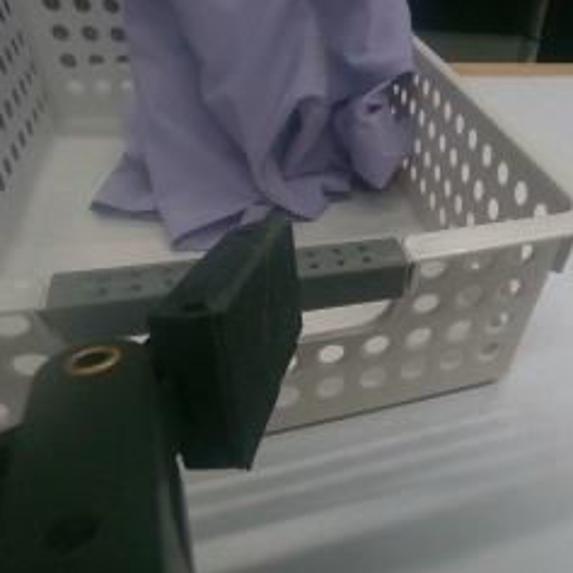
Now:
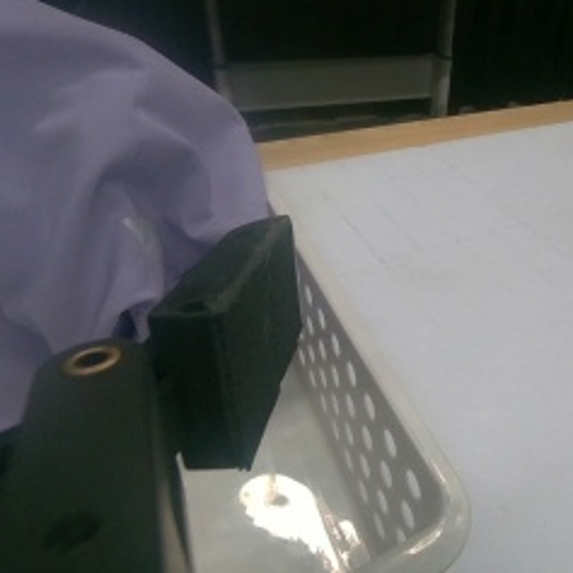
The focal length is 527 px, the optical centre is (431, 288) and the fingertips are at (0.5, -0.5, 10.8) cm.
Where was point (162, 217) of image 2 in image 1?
[329, 48]
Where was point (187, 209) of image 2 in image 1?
[349, 41]
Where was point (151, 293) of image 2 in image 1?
[319, 90]
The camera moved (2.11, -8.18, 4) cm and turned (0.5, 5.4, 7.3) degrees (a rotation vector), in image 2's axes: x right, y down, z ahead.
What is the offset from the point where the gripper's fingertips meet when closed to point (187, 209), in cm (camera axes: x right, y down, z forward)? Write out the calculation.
Same point in image 1: (349, 41)
Lens distortion: small
Without the rotation = (349, 41) rotated by (-0.5, -5.4, -7.3) degrees = (266, 57)
Disparity in y = 57 − 209 = -152 px
Pixels from centre = 57 − 288 = -231 px
Depth = (focal length × move down − pixels from centre × move ahead) / disparity = (527 × (-8.18) − (-231) × 4) / (-152) = (-4310.86 − (-924)) / (-152) = -3386.86 / (-152) = 22.3 cm
Right of the camera = (x − centre x) × depth / focal length = (187 − 431) × 22.3 / 527 = -10.3 cm
Down from the camera = (y − centre y) × depth / focal length = (209 − 288) × 22.3 / 527 = -3.3 cm
From the fingertips = (right, down, depth) − fingertips = (-10.3, -3.3, 22.3) − (0.5, -0.5, 10.8) = (-10.8, -2.8, 11.5) cm
Would the fingertips close on that exact spot? no
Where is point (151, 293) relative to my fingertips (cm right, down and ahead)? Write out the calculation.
Same point in image 1: (319, 90)
Lens distortion: small
Without the rotation = (319, 90) rotated by (-0.5, -5.4, -7.3) degrees = (242, 109)
Disparity in y = 109 − 293 = -184 px
Pixels from centre = 109 − 288 = -179 px
Depth = (focal length × move down − pixels from centre × move ahead) / disparity = (527 × (-8.18) − (-179) × 4) / (-184) = (-4310.86 − (-716)) / (-184) = -3594.86 / (-184) = 19.5 cm
Right of the camera = (x − centre x) × depth / focal length = (151 − 431) × 19.5 / 527 = -10.4 cm
Down from the camera = (y − centre y) × depth / focal length = (293 − 288) × 19.5 / 527 = 0.2 cm
From the fingertips = (right, down, depth) − fingertips = (-10.4, 0.2, 19.5) − (0.5, -0.5, 10.8) = (-10.9, 0.7, 8.7) cm
Would the fingertips close on that exact spot? no
